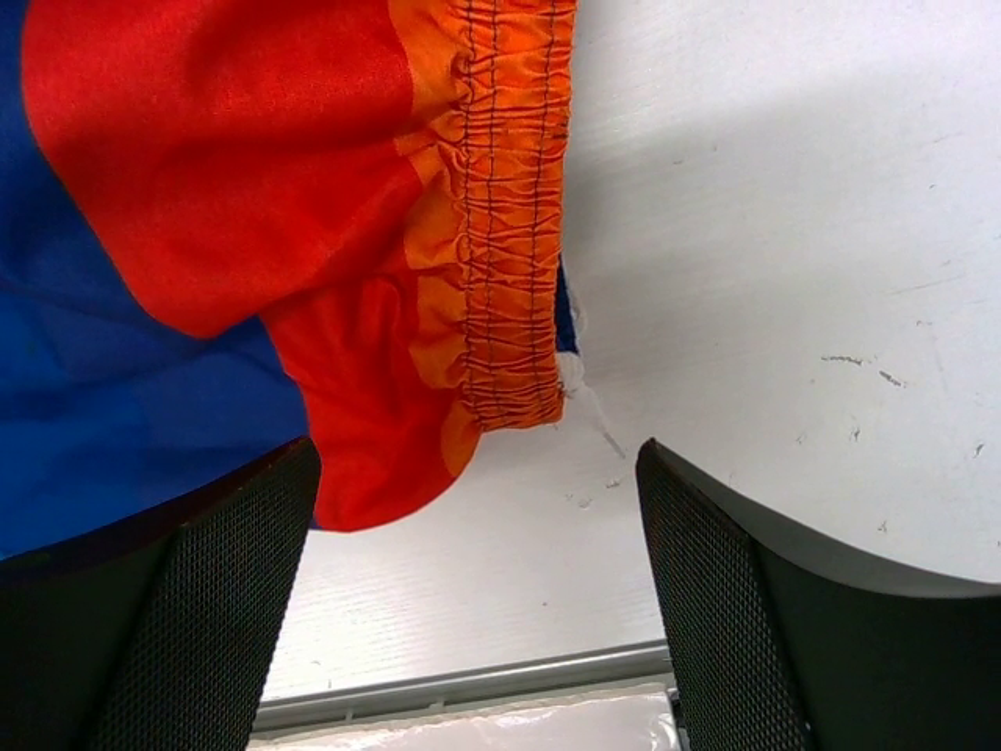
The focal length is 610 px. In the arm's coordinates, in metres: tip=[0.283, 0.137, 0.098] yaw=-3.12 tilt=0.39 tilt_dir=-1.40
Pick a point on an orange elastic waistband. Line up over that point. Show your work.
Orange elastic waistband: pixel (499, 205)
Spot straight below the gripper: (490, 365)
Gap right in the picture ≈ 0.003 m
Gap up in the picture ≈ 0.050 m
Picture right, in the arm's axes = (cos(yaw), sin(yaw)) = (cos(-3.12), sin(-3.12)) = (-1.000, -0.022)
Picture up, in the arm's axes = (-sin(yaw), cos(yaw)) = (0.022, -1.000)
Move = gap right · picture right + gap up · picture up = 0.003 · (-1.000, -0.022) + 0.050 · (0.022, -1.000) = (-0.002, -0.050) m
Target = tip + move = (0.283, 0.137) + (-0.002, -0.050) = (0.281, 0.087) m
Length of the move = √((-0.002)² + (-0.050)²) = 0.050 m
Already lined up (within 0.02 m)? 0.050 ≥ 0.02, so no
